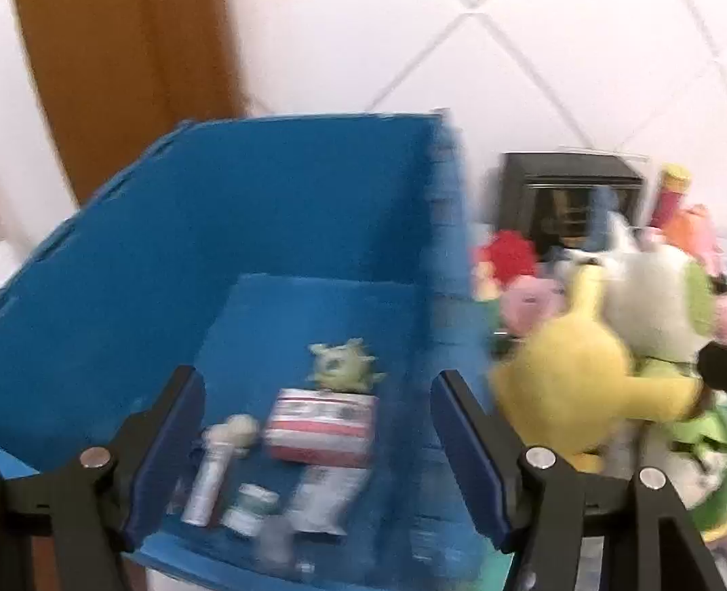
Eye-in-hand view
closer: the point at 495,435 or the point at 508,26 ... point at 495,435
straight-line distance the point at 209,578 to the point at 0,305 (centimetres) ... 31.5
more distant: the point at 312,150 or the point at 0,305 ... point at 312,150
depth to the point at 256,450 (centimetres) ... 49.6
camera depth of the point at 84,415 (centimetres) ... 37.5
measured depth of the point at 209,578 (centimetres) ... 14.4
